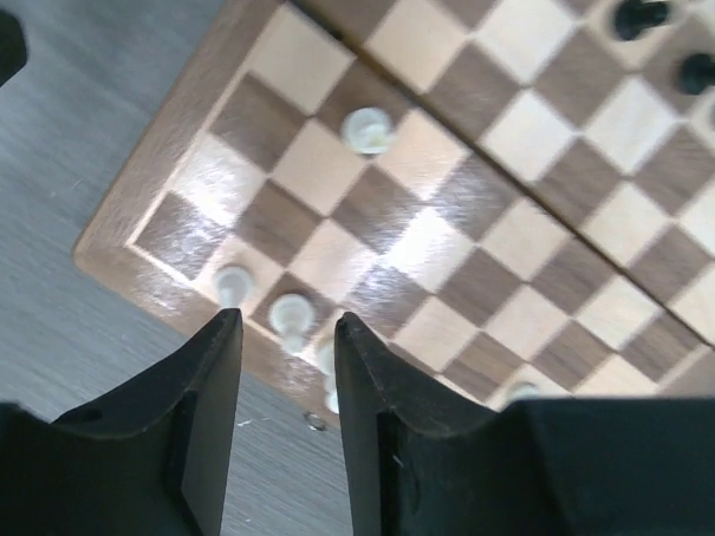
How far sideways must you move the gripper to be aligned with the small white pawn at pixel (292, 311)? Answer: Right 0.2 centimeters
Determine if the end effector, advanced 3 centimeters along its pointing direction, would still be short of the small white pawn at pixel (292, 311). Reply YES or NO. Answer: YES
